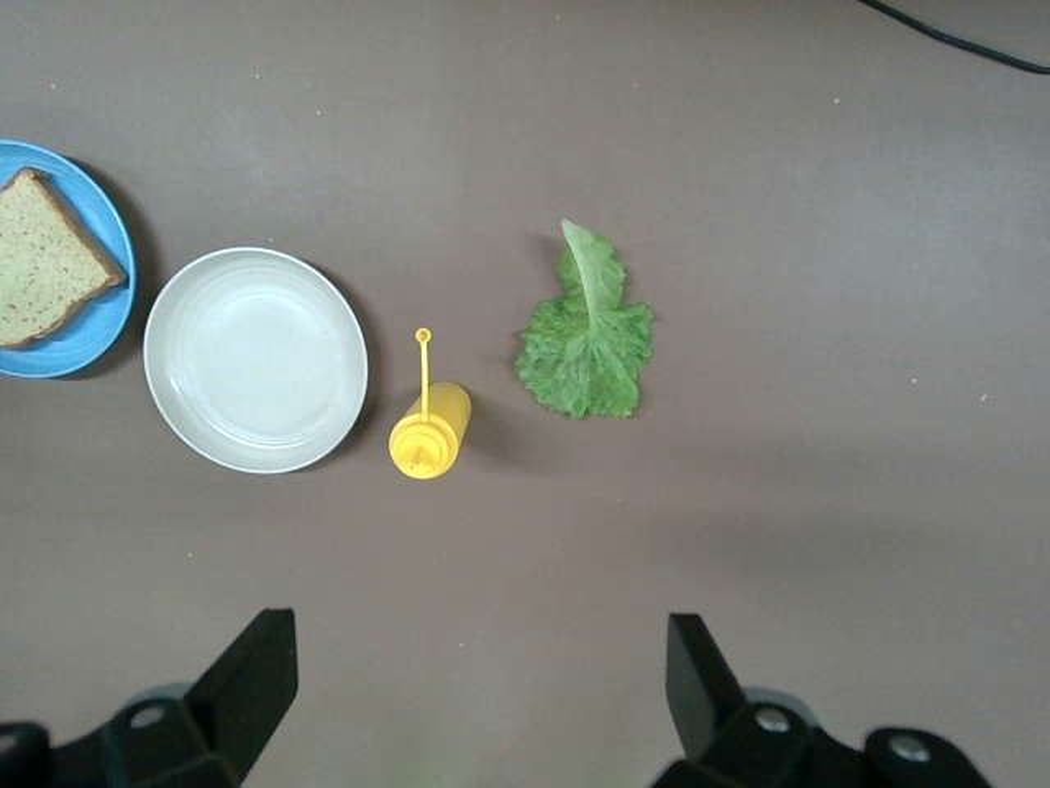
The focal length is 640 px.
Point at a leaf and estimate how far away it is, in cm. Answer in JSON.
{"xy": [588, 343], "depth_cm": 54.4}
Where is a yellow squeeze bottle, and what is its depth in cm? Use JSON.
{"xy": [429, 434], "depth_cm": 43.1}
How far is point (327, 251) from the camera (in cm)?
55.6
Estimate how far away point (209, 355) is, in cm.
57.0
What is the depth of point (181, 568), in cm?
61.6
